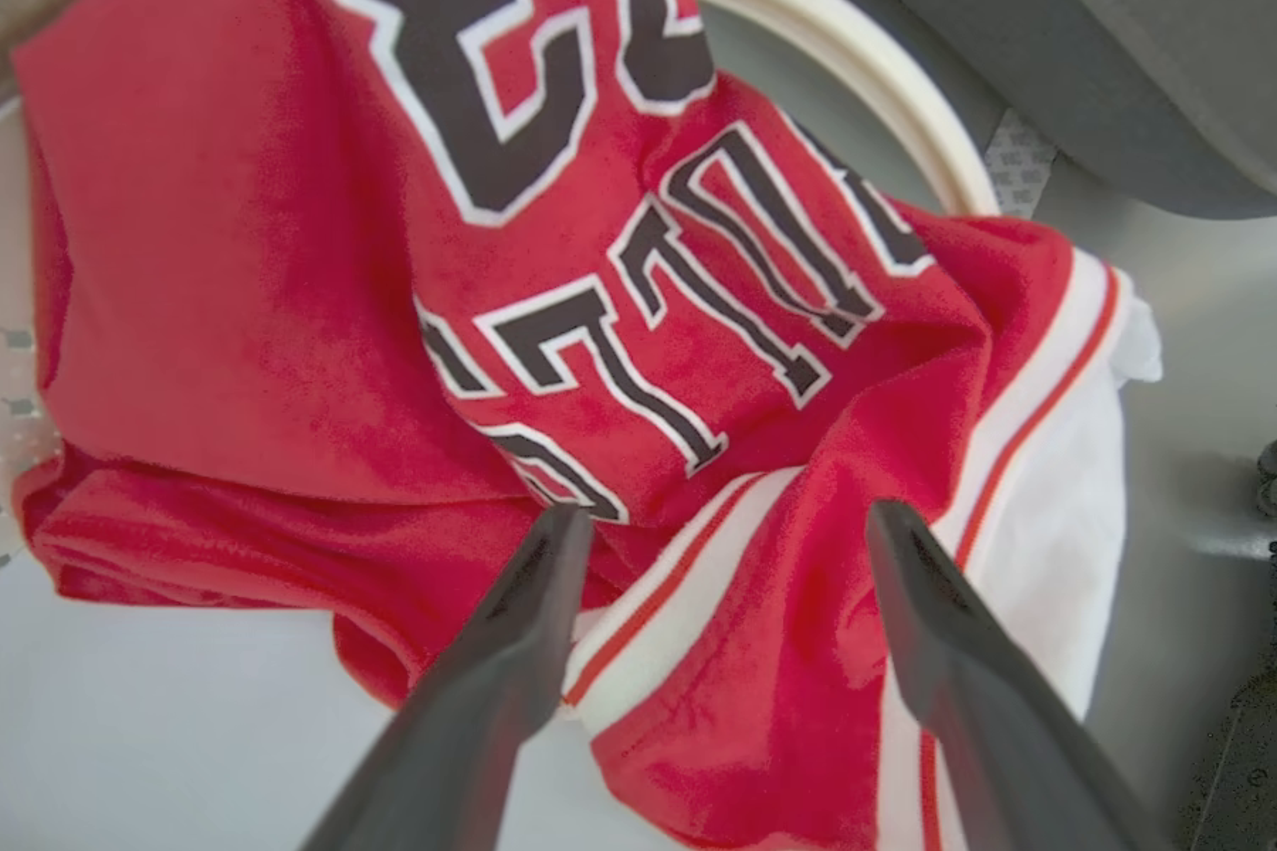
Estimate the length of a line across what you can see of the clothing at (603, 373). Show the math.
True span ~ 21.8 cm
Edges: (33, 145), (1113, 578)
Span in pixels = sqrt((1113 - 33)**2 + (578 - 145)**2) = 1164 px
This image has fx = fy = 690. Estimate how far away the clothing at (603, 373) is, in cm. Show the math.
Depth = focal length * true span / span in pixels = 690 * 21.8 / 1164 = 12.9 cm
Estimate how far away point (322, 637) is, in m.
0.19
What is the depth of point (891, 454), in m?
0.14
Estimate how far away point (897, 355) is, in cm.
14.9
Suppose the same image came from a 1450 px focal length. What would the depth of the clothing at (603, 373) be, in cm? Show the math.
Depth = focal length * true span / span in pixels = 1450 * 21.8 / 1164 = 27.2 cm
